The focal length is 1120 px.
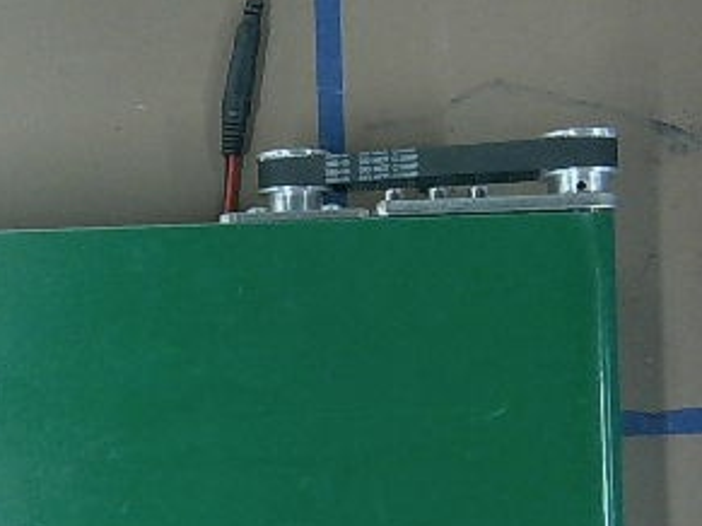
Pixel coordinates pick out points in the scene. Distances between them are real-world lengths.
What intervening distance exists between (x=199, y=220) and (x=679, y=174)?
0.188m

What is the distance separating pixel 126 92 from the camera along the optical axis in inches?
17.13

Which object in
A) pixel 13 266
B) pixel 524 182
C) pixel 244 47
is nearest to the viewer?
pixel 13 266

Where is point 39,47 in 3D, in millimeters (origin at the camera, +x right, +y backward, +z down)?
(-120, -434, -83)

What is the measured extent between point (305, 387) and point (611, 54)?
0.186 metres

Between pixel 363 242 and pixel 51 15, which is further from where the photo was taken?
pixel 51 15

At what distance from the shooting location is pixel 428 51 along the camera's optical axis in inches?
17.46

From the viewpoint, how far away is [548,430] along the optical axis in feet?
1.218

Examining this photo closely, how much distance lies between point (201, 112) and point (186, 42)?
0.027 m

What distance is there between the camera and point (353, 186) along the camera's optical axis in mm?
394

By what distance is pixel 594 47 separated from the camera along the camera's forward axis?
44.8 cm

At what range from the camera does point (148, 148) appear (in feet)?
1.424

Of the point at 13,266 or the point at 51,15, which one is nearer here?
the point at 13,266

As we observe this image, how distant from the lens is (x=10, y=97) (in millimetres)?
432

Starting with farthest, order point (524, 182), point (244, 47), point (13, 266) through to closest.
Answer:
point (244, 47) → point (524, 182) → point (13, 266)

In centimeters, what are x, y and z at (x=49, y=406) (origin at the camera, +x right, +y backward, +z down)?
(-10.0, -36.2, 4.7)

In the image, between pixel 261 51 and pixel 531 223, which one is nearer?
pixel 531 223

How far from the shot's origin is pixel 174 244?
368 mm

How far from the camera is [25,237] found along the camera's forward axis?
1.200 ft

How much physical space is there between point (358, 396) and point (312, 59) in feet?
0.470

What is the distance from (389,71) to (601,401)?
155mm

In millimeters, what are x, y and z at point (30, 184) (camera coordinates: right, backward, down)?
(-124, -430, -30)
